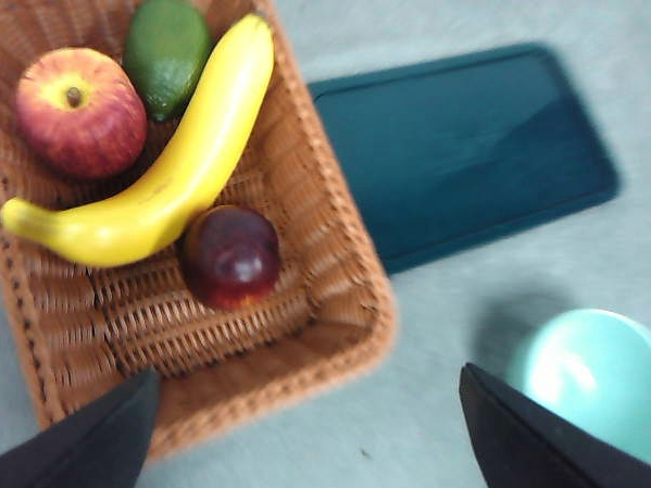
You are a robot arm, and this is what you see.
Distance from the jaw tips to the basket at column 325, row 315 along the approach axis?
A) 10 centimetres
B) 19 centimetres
B) 19 centimetres
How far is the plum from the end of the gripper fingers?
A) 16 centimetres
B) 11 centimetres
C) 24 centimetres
A) 16 centimetres
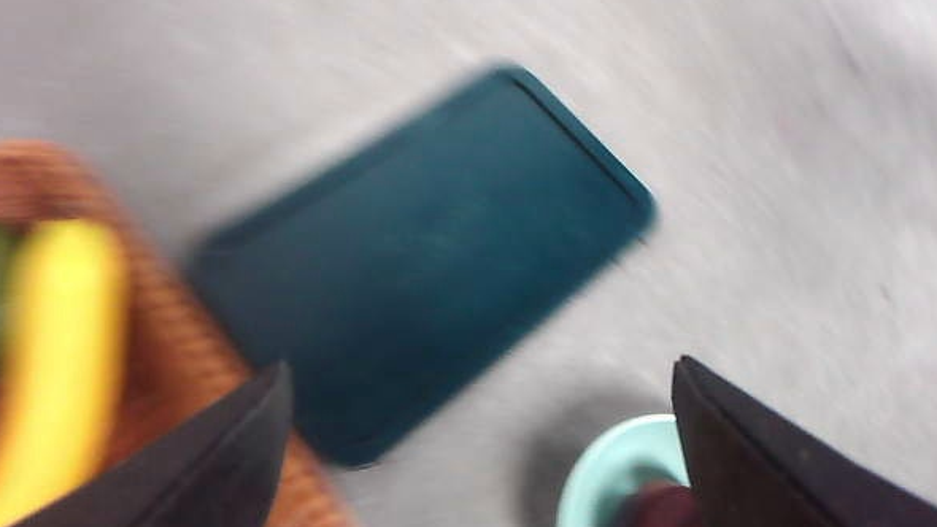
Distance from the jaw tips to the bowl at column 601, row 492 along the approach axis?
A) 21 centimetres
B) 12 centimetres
A) 21 centimetres
